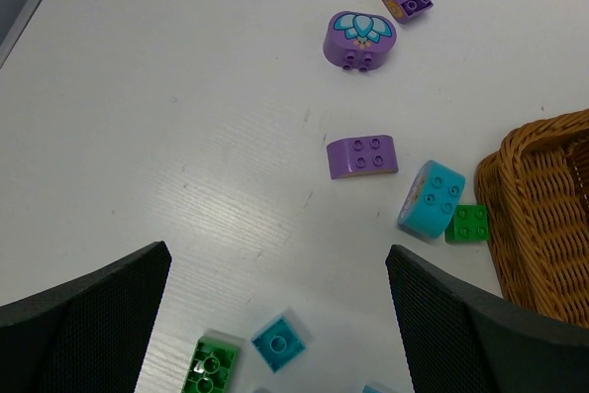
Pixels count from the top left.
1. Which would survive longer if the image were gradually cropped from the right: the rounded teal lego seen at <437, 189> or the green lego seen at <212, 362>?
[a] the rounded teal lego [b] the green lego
b
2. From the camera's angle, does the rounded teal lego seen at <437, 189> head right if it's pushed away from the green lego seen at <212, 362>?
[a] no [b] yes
b
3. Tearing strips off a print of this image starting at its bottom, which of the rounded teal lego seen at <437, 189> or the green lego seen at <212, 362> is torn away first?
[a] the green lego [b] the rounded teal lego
a
